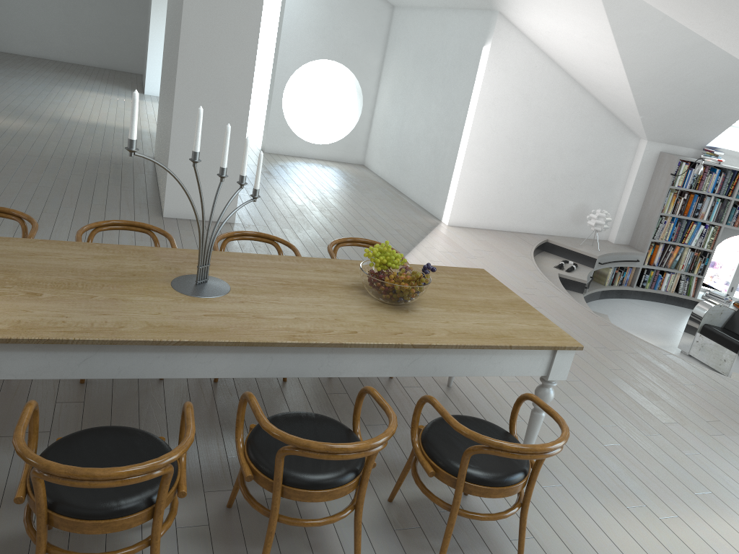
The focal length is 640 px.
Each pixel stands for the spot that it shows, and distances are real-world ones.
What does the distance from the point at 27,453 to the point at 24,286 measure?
0.99 m

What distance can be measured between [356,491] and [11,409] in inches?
70.2

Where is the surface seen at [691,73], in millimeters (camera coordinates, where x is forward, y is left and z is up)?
(6801, -3418, 1956)

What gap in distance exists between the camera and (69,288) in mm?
2638

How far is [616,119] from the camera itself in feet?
27.8

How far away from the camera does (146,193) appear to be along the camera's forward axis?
22.8ft

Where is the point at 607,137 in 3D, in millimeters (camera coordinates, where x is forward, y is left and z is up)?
(8517, -3166, 1604)

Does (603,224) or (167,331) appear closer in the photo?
(167,331)

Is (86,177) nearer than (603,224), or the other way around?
(86,177)

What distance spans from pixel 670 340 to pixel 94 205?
670cm

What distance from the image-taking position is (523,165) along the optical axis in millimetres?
8243

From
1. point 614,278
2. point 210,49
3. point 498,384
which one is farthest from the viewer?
point 614,278

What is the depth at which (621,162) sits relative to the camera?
8743 mm

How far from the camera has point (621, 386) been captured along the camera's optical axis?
4.66m

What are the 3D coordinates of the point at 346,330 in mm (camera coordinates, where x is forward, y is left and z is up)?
(2776, 102, -313)

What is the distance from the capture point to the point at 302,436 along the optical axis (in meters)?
2.51

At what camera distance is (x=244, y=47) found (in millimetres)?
5982

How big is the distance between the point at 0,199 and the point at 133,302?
412 cm

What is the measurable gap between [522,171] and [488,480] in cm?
629

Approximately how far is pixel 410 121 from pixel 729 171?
14.4ft

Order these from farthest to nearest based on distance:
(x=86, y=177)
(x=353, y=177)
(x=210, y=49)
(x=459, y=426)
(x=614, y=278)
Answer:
(x=353, y=177)
(x=614, y=278)
(x=86, y=177)
(x=210, y=49)
(x=459, y=426)

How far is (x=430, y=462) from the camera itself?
2.59 metres

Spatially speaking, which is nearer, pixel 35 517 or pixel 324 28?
pixel 35 517
